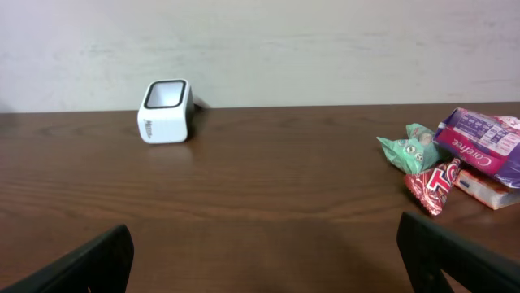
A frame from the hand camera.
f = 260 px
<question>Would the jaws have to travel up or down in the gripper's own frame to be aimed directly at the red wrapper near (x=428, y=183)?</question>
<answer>Shift down.</answer>
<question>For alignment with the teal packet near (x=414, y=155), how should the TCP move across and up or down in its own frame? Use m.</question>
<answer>In the gripper's frame, pointing the fingers straight at the teal packet near (x=414, y=155) calls for a shift of 0.217 m to the right and 0.092 m down.</answer>
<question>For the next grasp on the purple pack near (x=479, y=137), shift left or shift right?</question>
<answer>The purple pack near (x=479, y=137)? right.</answer>
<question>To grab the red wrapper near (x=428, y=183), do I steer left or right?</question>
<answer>From what I can see, right.</answer>
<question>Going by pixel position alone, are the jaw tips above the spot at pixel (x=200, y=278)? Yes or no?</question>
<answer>Yes.</answer>
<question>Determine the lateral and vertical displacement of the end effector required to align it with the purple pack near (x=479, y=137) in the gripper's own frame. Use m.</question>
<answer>It's 0.261 m to the right and 0.048 m down.</answer>
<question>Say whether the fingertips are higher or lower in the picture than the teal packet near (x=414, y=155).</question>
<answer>In the picture, the fingertips appear lower than the teal packet near (x=414, y=155).</answer>
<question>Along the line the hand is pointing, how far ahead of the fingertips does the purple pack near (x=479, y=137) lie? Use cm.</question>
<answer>Roughly 21.5 cm.</answer>
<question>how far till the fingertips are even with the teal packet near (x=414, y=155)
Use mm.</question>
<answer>Looks like 256 mm.</answer>
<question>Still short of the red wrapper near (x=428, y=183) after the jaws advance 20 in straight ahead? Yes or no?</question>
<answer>no</answer>
